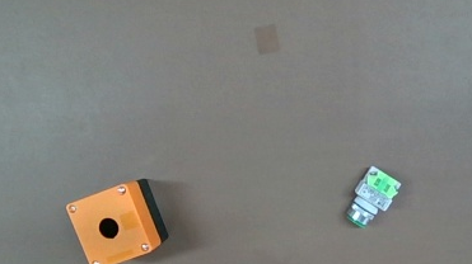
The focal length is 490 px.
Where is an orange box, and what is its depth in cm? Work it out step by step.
Pixel: (117, 221)
Endpoints: (79, 239), (157, 209)
Span in the image = √((157 - 79)² + (239 - 209)²) = 84 px
Actual span ≈ 8.8 cm
Distance from the camera = focal length · actual span / span in the image = 490 · 8.8 / 84 = 51.3 cm
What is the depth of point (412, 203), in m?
0.559
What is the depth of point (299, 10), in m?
0.536
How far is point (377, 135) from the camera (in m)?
0.550
